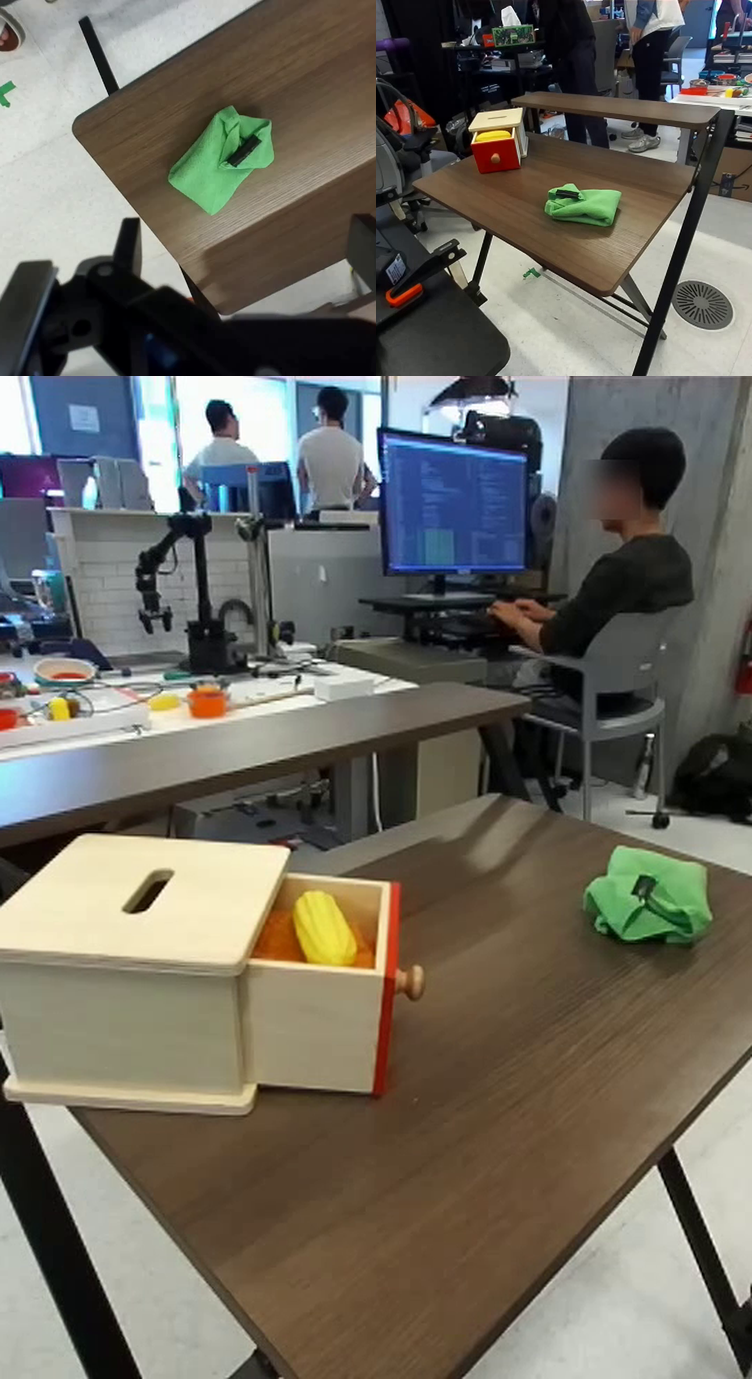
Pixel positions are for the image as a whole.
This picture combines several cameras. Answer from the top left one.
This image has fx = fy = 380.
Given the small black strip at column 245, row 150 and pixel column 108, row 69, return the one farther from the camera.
Pixel column 108, row 69
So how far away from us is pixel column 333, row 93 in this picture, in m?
Approx. 0.525 m
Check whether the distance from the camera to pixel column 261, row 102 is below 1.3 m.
Yep
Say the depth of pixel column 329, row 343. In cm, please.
Approx. 8.7 cm
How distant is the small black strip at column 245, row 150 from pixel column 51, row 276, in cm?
Approx. 44.6 cm
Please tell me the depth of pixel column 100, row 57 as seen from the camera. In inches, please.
Approx. 41.4 in
